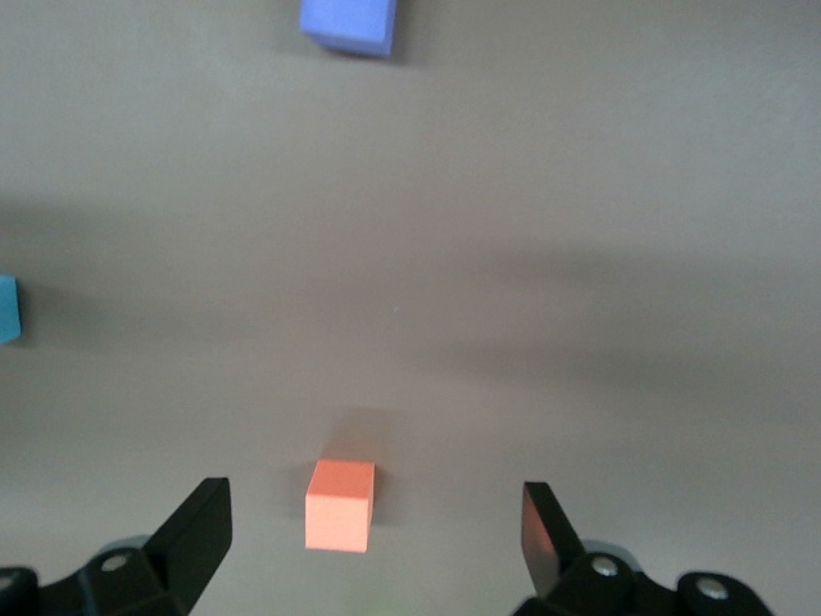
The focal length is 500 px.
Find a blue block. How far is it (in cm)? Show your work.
Position in the image: (354, 26)
Edge pixels: (302, 28), (393, 28)
Apparent size = 393 − 302 = 91 px
True size ≈ 6.4 cm
Depth = focal length × true size / apparent size = 500 × 6.4 / 91 = 35.2 cm
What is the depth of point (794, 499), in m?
0.534
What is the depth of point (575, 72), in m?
0.404
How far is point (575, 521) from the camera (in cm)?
54.8
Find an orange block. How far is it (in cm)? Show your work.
Position in the image: (340, 490)
Edge pixels: (335, 549), (342, 461)
Apparent size = √((342 − 335)² + (549 − 461)²) = 88 px
True size ≈ 8.5 cm
Depth = focal length × true size / apparent size = 500 × 8.5 / 88 = 48.3 cm
